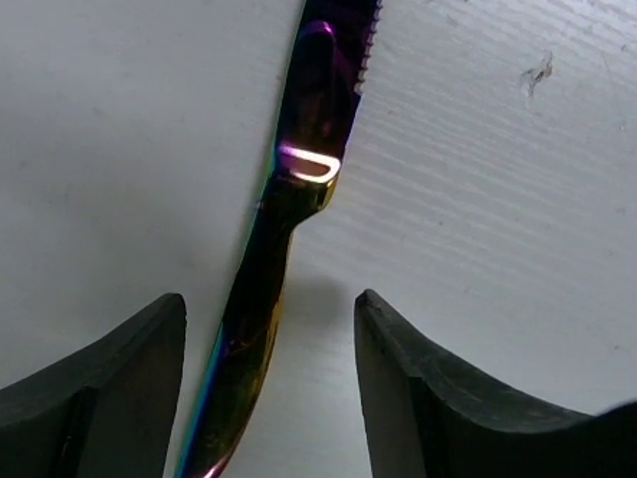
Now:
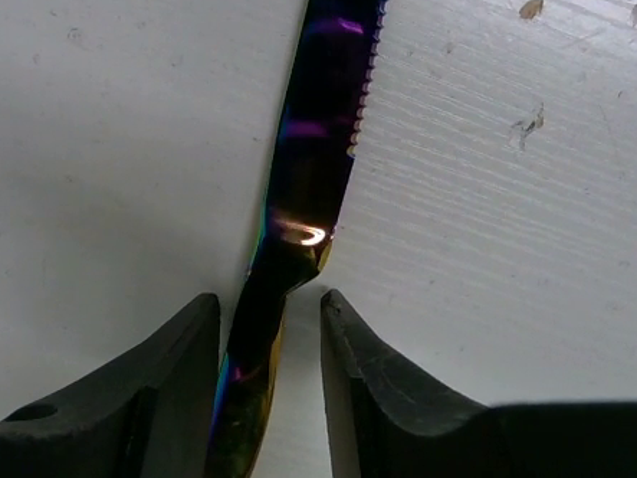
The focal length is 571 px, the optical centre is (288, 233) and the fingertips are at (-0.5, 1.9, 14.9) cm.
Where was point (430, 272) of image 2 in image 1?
[439, 214]
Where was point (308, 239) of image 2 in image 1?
[319, 176]
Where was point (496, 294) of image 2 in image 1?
[501, 237]
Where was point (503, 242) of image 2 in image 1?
[510, 187]
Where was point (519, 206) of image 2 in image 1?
[526, 152]
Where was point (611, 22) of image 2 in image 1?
out of view
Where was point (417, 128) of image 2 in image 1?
[433, 73]
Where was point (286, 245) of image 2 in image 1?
[297, 180]
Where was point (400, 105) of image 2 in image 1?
[418, 50]
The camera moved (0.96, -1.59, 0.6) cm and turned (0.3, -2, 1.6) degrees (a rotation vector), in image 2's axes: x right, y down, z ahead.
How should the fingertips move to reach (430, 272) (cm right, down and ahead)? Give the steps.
In image 1: (439, 214)
Lens distortion: small
Corrected for the turn = (439, 214) rotated by (-0.3, 2, -1.6) degrees = (460, 212)
Parallax in y = 212 − 272 = -60 px
Pixels from centre = 212 − 233 = -21 px
Depth = (focal length × move down − pixels from centre × move ahead) ÷ parallax = (571 × (-1.59) − (-21) × 0.6) ÷ (-60) = (-907.89 − (-12.6)) ÷ (-60) = -895.29 ÷ (-60) = 14.9 cm
Right of the camera = (x − centre x) × depth ÷ focal length = (430 − 288) × 14.9 ÷ 571 = 3.7 cm
Down from the camera = (y − centre y) × depth ÷ focal length = (272 − 233) × 14.9 ÷ 571 = 1.0 cm
Offset = (right, down, depth) − fingertips = (3.7, 1.0, 14.9) − (-0.5, 1.9, 14.9) = (4.2, -0.9, 0.0) cm
Between the fingers? maybe
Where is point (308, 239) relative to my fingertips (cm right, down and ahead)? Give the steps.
In image 1: (319, 176)
Lens distortion: small
Corrected for the turn = (319, 176) rotated by (-0.3, 2, -1.6) degrees = (337, 178)
Parallax in y = 178 − 239 = -61 px
Pixels from centre = 178 − 233 = -55 px
Depth = (focal length × move down − pixels from centre × move ahead) ÷ parallax = (571 × (-1.59) − (-55) × 0.6) ÷ (-61) = (-907.89 − (-33)) ÷ (-61) = -874.89 ÷ (-61) = 14.3 cm
Right of the camera = (x − centre x) × depth ÷ focal length = (308 − 288) × 14.3 ÷ 571 = 0.5 cm
Down from the camera = (y − centre y) × depth ÷ focal length = (239 − 233) × 14.3 ÷ 571 = 0.2 cm
Offset = (right, down, depth) − fingertips = (0.5, 0.2, 14.3) − (-0.5, 1.9, 14.9) = (1.0, -1.7, -0.6) cm
Between the fingers? maybe
